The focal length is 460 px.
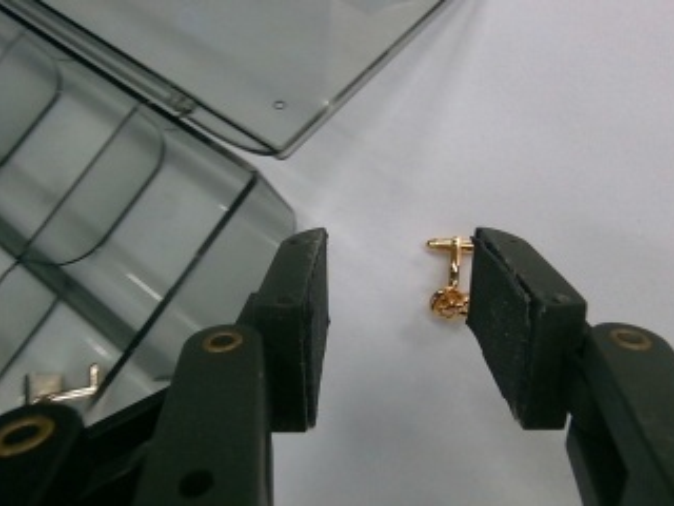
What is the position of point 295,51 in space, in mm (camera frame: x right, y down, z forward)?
(-15, -75, 173)

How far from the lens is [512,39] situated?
15.6 cm

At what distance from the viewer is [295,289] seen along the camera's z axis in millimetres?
77

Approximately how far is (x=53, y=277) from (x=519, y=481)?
0.554 feet

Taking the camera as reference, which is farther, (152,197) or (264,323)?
(152,197)

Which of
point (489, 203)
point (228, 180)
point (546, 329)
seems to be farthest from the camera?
point (228, 180)

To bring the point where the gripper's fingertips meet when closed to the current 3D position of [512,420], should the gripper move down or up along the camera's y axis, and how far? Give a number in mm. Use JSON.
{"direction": "down", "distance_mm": 42}

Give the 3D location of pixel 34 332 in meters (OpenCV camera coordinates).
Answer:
(-0.106, 0.028, 0.169)

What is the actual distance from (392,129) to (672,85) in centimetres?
9.3

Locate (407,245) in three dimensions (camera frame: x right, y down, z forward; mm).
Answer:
(23, -2, 148)

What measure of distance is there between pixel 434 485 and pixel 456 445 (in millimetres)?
13

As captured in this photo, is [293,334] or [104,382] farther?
[104,382]

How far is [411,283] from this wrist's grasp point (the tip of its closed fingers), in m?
0.034

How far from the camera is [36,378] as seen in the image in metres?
0.163

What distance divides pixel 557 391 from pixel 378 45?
0.140 m

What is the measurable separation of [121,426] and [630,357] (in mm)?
69

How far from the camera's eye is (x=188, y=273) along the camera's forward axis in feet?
0.529

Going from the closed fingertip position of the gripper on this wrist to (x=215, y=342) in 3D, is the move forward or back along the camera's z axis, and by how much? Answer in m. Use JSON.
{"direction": "back", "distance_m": 0.041}

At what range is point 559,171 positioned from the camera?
0.142 m

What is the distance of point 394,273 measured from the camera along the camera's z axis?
0.147m

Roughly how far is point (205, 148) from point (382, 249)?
0.075 meters

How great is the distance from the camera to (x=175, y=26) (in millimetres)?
188

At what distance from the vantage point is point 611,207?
0.445ft

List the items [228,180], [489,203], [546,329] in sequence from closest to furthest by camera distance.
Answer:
[546,329] < [489,203] < [228,180]

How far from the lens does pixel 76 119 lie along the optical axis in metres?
0.186

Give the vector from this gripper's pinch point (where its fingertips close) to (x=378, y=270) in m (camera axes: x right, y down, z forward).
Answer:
(-0.004, -0.001, 0.037)

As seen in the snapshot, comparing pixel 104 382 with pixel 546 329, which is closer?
pixel 546 329
